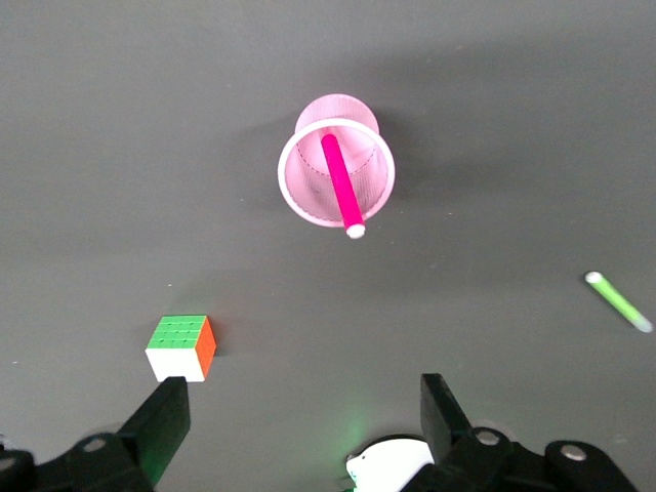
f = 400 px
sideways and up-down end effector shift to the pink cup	right: 1.6 cm; up: 15.4 cm
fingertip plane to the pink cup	15.7 cm
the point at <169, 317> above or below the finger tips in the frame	above
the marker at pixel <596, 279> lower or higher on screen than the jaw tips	higher
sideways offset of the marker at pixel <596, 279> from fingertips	right: 32.5 cm
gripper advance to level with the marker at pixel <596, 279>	30.6 cm
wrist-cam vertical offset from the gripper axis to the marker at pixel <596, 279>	up: 0.1 cm
